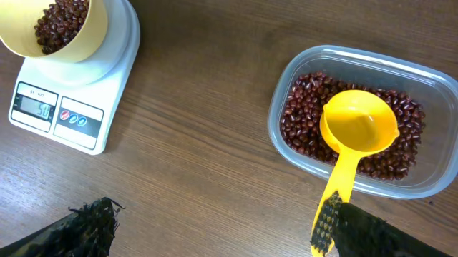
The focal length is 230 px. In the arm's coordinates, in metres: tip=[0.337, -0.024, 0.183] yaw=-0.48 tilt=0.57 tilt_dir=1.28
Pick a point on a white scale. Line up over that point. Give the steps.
White scale: at (67, 93)
Spot straight below the gripper: (246, 177)
Error right in the picture ≈ -0.237 m
Error up in the picture ≈ 0.107 m
Picture right, in the arm's axes = (cos(yaw), sin(yaw)) = (cos(-0.48), sin(-0.48)) = (0.887, -0.462)
Picture up, in the arm's axes = (-sin(yaw), cos(yaw)) = (0.462, 0.887)
Move = error right · picture right + error up · picture up = -0.237 · (0.887, -0.462) + 0.107 · (0.462, 0.887) = (-0.161, 0.204) m
Target = tip + move = (0.337, -0.024) + (-0.161, 0.204) = (0.176, 0.180) m
Distance to move = √((-0.161)² + 0.204²) = 0.260 m
Lined up to begin with (within 0.02 m)? 0.260 ≥ 0.02, so no
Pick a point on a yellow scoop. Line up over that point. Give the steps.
Yellow scoop: at (358, 123)
Spot straight below the gripper: (246, 177)
Error right in the picture ≈ 0.115 m
Error up in the picture ≈ 0.058 m
Picture right, in the arm's axes = (cos(yaw), sin(yaw)) = (cos(-0.48), sin(-0.48)) = (0.887, -0.462)
Picture up, in the arm's axes = (-sin(yaw), cos(yaw)) = (0.462, 0.887)
Move = error right · picture right + error up · picture up = 0.115 · (0.887, -0.462) + 0.058 · (0.462, 0.887) = (0.129, -0.002) m
Target = tip + move = (0.337, -0.024) + (0.129, -0.002) = (0.466, -0.026) m
Distance to move = √(0.129² + (-0.002)²) = 0.129 m
Lined up to begin with (within 0.02 m)? 0.129 ≥ 0.02, so no
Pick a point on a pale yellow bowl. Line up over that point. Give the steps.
Pale yellow bowl: at (21, 11)
Spot straight below the gripper: (246, 177)
Error right in the picture ≈ -0.270 m
Error up in the picture ≈ 0.199 m
Picture right, in the arm's axes = (cos(yaw), sin(yaw)) = (cos(-0.48), sin(-0.48)) = (0.887, -0.462)
Picture up, in the arm's axes = (-sin(yaw), cos(yaw)) = (0.462, 0.887)
Move = error right · picture right + error up · picture up = -0.270 · (0.887, -0.462) + 0.199 · (0.462, 0.887) = (-0.148, 0.301) m
Target = tip + move = (0.337, -0.024) + (-0.148, 0.301) = (0.189, 0.277) m
Distance to move = √((-0.148)² + 0.301²) = 0.335 m
Lined up to begin with (within 0.02 m)? 0.335 ≥ 0.02, so no
